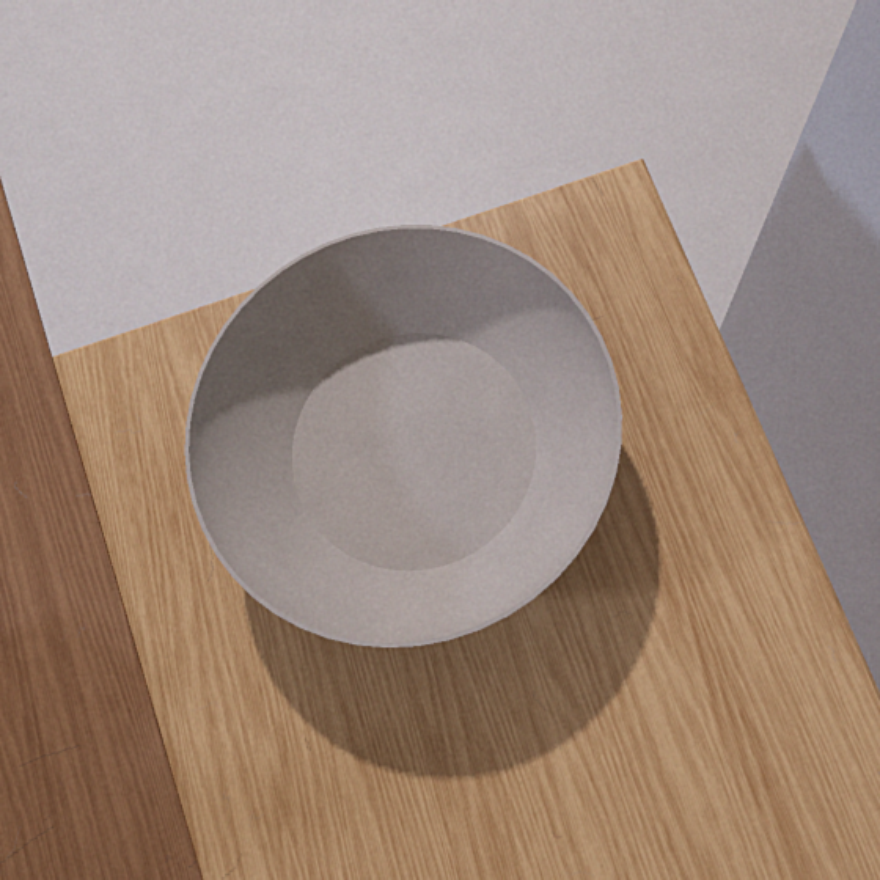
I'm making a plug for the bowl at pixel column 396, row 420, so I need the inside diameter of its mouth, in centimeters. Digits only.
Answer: 16.8
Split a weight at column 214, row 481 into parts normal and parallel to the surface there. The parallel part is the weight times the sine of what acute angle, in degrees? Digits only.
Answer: 57
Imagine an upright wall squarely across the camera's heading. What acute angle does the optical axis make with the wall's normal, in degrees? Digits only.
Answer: 71
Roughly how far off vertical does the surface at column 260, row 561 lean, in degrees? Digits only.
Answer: 38
